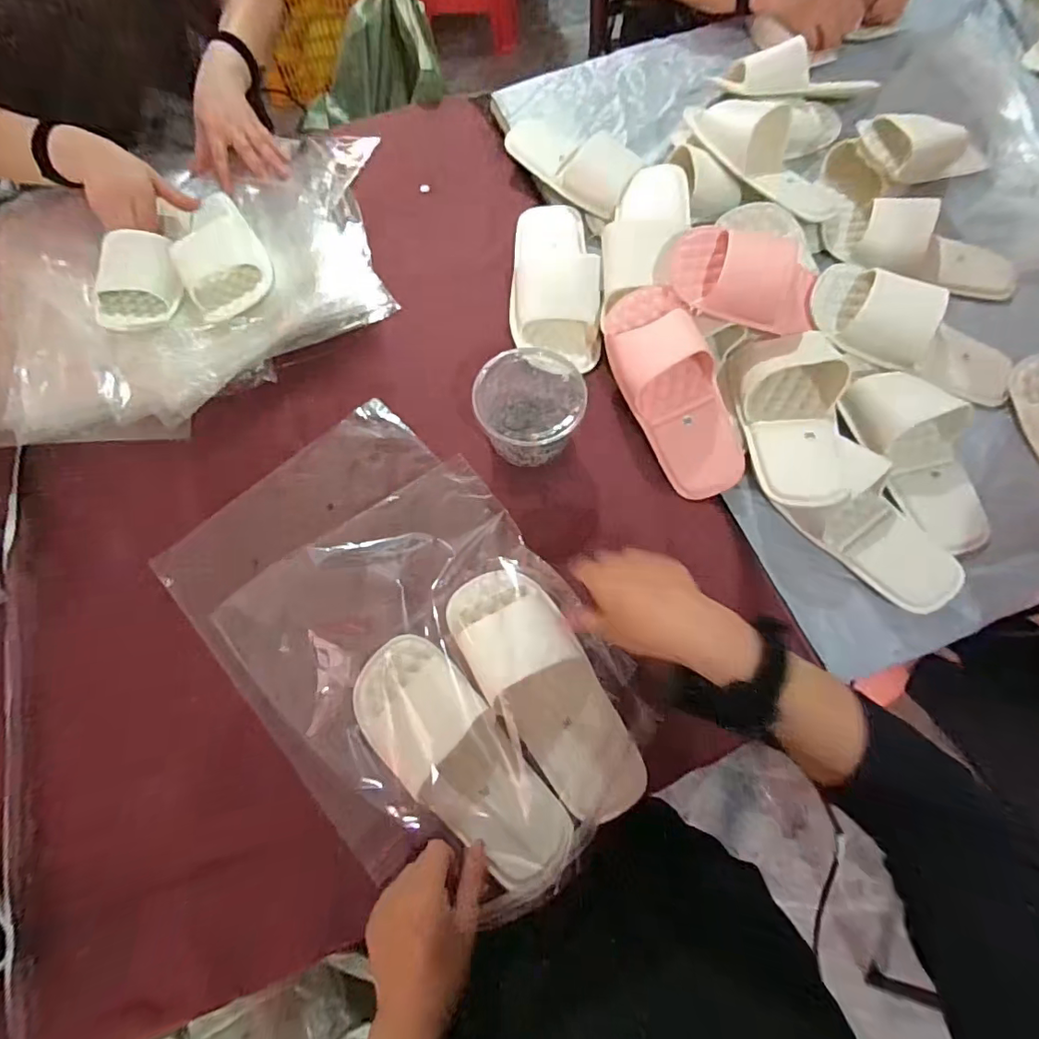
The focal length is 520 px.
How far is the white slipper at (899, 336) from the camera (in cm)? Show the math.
Edges: (812, 290), (1012, 366)
Real size across the line of sight: about 23.6 cm
Size in the image = sqrt((1012 - 812)^2 + (366 - 290)^2) = 214 px
Distance from the camera = focal length * real size / size in the image = 520 * 23.6 / 214 = 57.3 cm
